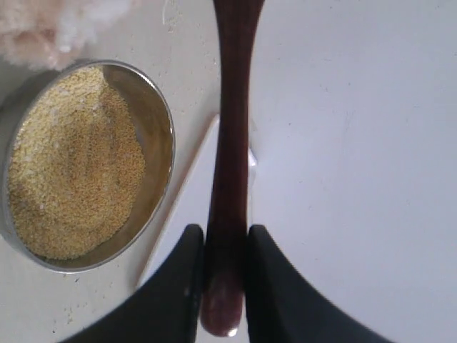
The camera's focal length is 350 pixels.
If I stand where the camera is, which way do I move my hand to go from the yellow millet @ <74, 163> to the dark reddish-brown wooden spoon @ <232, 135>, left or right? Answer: right
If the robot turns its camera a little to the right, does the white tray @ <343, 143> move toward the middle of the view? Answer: yes
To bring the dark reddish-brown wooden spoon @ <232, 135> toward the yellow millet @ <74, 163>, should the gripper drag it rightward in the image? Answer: no
